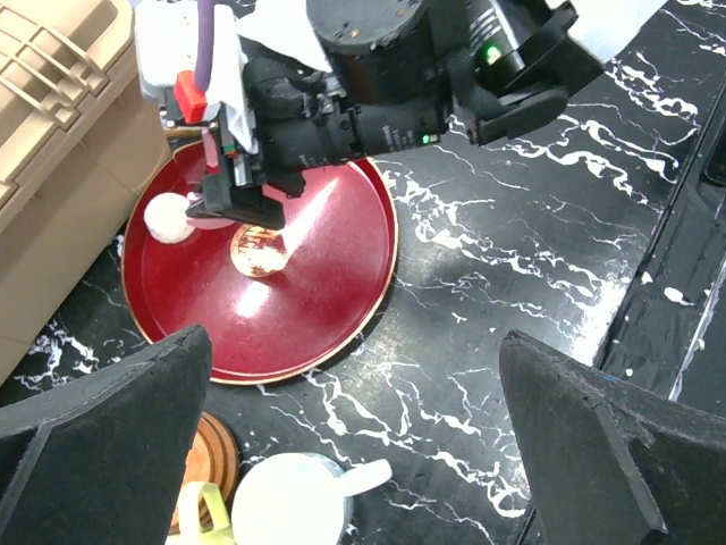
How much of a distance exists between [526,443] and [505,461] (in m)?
0.359

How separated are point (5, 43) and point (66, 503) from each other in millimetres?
450

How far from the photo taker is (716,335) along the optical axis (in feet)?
1.500

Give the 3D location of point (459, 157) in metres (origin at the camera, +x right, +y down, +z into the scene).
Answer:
(0.108, -0.128, 0.549)

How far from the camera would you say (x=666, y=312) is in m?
0.472

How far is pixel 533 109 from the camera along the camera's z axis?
0.917ft

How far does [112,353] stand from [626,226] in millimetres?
558

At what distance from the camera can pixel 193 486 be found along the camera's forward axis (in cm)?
38.5

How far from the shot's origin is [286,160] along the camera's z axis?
1.023 feet

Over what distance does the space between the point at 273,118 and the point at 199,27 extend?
0.275 feet

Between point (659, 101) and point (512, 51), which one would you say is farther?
point (659, 101)

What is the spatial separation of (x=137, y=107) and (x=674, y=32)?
60.3 cm

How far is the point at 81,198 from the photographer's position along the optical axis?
48.6cm

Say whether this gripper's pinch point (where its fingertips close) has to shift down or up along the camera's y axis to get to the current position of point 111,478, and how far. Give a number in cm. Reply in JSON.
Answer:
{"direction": "down", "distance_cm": 1.9}

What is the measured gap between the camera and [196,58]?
0.224m

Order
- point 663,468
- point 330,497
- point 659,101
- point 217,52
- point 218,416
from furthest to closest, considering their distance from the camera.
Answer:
point 659,101 → point 218,416 → point 330,497 → point 217,52 → point 663,468

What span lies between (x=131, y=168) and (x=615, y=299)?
1.700 ft

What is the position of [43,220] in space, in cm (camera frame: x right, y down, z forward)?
(-30.3, -4.9, 46.1)

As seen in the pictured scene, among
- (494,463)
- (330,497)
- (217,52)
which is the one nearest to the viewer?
(217,52)

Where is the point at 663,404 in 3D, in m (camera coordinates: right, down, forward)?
(0.055, 0.024, 0.088)

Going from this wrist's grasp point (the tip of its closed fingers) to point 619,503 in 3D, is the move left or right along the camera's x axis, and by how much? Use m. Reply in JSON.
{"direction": "right", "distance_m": 0.046}

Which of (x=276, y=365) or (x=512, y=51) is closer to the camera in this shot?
(x=512, y=51)

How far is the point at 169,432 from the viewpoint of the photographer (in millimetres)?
117

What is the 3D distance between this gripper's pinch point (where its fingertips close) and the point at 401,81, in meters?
0.153

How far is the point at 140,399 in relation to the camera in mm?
102

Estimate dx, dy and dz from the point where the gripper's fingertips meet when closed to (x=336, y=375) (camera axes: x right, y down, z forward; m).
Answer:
(-0.024, 0.083, 0.341)

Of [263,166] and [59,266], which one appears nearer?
[263,166]
